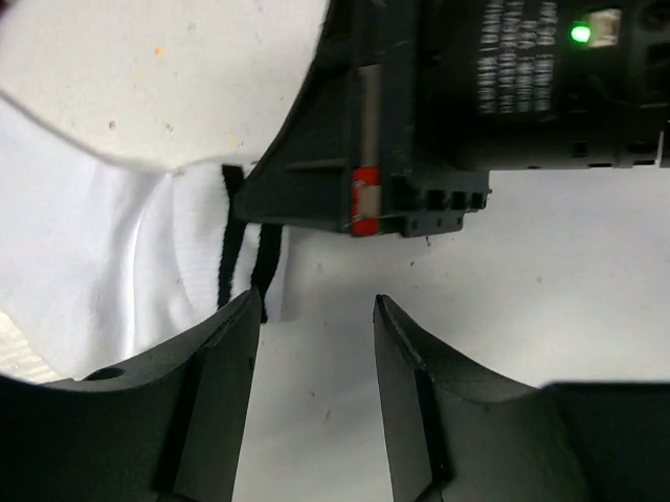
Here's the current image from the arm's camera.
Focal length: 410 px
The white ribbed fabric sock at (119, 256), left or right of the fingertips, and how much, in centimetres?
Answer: 9.6 centimetres left
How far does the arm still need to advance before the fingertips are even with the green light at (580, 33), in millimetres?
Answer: approx. 14 millimetres
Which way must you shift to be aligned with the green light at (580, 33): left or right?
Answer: right
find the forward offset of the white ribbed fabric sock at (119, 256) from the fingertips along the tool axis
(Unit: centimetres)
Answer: approx. 3.9 centimetres
